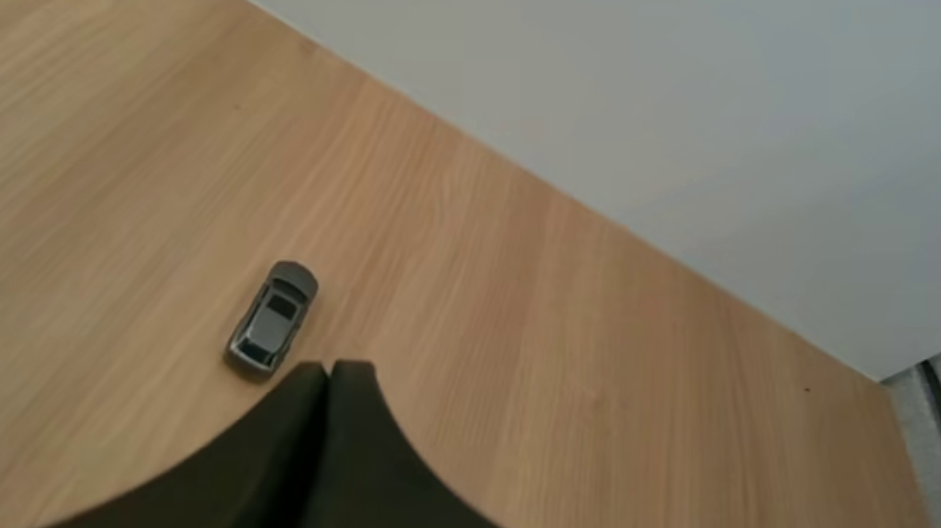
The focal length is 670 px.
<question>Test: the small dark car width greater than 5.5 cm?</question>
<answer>Nope</answer>
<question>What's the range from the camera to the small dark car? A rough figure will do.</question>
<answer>Roughly 31 cm</answer>
